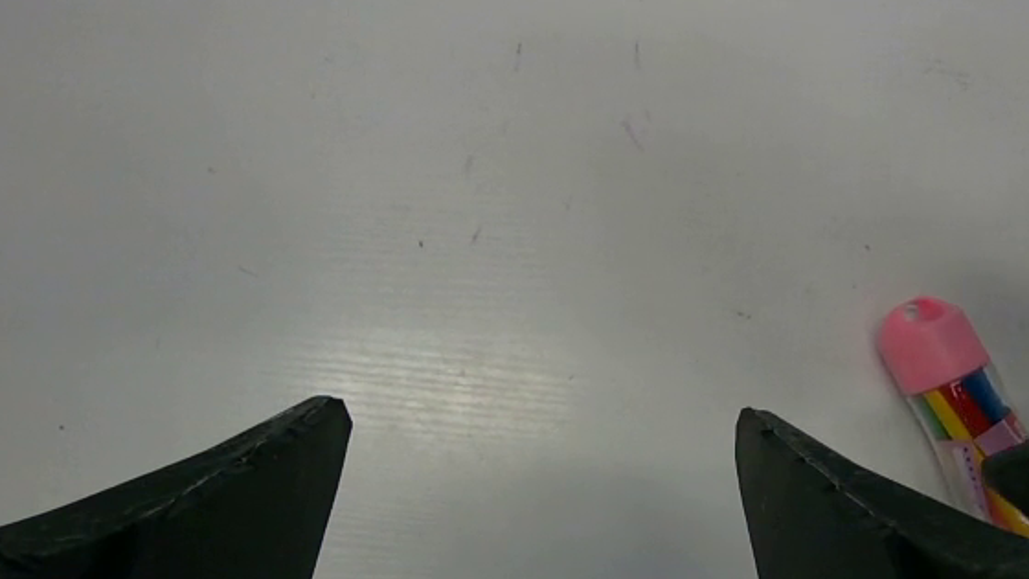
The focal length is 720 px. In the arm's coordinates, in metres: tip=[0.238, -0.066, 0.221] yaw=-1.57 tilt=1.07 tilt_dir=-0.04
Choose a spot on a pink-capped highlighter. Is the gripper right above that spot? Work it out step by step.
Pink-capped highlighter: at (930, 350)
Spot straight below the gripper: (522, 453)
Gap right in the picture ≈ 0.189 m
Gap up in the picture ≈ 0.048 m
Picture right, in the arm's axes = (cos(yaw), sin(yaw)) = (cos(-1.57), sin(-1.57)) = (0.001, -1.000)
Picture up, in the arm's axes = (-sin(yaw), cos(yaw)) = (1.000, 0.001)
Move = gap right · picture right + gap up · picture up = 0.189 · (0.001, -1.000) + 0.048 · (1.000, 0.001) = (0.048, -0.189) m
Target = tip + move = (0.238, -0.066) + (0.048, -0.189) = (0.286, -0.255) m
Length of the move = √(0.048² + (-0.189)²) = 0.195 m
Lined up (within 0.02 m)? 0.195 ≥ 0.02, so no
